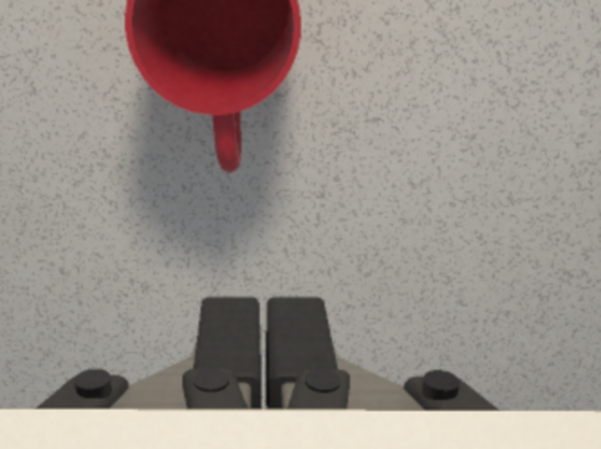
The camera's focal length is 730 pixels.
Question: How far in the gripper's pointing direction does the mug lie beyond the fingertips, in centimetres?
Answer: 28 centimeters.

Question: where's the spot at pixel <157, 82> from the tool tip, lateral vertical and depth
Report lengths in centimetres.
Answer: 4 centimeters to the left, 0 centimeters up and 20 centimeters forward.

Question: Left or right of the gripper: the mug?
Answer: Left.

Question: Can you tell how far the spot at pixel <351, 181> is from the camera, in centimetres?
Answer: 40 centimeters.

